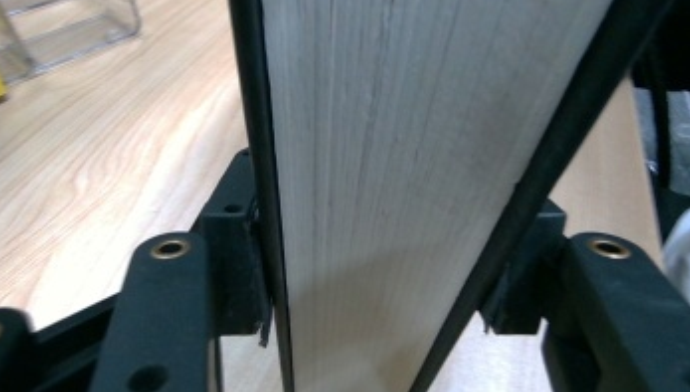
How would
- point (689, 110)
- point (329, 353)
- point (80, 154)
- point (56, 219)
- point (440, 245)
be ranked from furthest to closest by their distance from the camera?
point (689, 110)
point (80, 154)
point (56, 219)
point (329, 353)
point (440, 245)

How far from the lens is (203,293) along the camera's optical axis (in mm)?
64

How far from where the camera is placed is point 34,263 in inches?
7.25

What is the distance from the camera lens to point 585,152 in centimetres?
25.3

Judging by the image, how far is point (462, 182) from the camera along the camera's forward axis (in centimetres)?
6.5

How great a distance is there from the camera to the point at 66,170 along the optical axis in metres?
0.222

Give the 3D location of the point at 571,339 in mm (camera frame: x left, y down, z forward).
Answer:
(-38, 24, 74)

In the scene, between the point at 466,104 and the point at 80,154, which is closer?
the point at 466,104

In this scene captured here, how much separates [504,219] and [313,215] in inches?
1.21

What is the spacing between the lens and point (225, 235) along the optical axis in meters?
0.078

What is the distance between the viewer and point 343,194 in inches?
2.70

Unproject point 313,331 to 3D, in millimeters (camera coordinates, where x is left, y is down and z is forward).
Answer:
(7, 30, 97)

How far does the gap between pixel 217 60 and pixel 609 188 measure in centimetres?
25.8

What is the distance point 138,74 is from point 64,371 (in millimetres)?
265

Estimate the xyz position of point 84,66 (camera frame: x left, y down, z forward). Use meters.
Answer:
(0.178, -0.089, 0.288)

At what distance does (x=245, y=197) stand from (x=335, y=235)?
20 millimetres

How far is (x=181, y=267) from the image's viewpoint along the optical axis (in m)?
0.069

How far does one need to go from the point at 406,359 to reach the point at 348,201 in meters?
0.051

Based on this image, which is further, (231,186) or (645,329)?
(231,186)

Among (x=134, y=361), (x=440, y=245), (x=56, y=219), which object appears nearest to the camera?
(x=134, y=361)

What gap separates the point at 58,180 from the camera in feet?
0.714

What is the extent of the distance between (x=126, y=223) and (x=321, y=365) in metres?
0.137

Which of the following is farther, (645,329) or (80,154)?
(80,154)
